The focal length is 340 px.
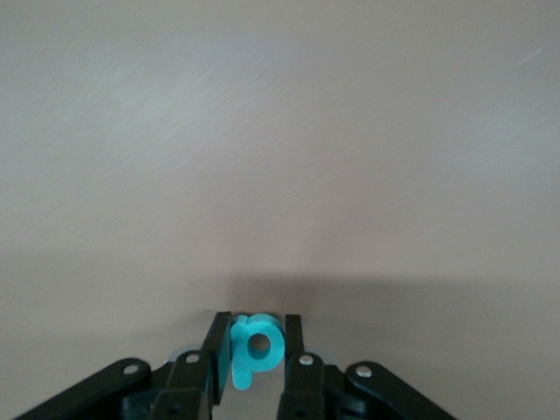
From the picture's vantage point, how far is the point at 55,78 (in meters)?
0.166

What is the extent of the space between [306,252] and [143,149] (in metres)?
0.096

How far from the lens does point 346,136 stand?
169 millimetres

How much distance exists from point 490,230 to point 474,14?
110 mm

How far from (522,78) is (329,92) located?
99 millimetres

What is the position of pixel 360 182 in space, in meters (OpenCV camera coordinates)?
(0.039, -0.015, 0.170)

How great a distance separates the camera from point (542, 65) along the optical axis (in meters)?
0.170

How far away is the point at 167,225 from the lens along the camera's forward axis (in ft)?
0.553

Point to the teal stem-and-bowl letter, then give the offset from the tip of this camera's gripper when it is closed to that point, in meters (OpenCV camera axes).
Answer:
[256,350], offset (-0.002, 0.008, 0.001)

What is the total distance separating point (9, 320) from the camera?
168 millimetres

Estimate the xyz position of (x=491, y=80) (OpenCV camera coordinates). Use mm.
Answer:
(106, -67, 170)

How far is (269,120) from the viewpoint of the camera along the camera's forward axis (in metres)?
0.168

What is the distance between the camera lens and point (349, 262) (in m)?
0.171

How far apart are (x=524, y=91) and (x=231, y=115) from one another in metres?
0.149

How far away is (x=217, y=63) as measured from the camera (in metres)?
0.168
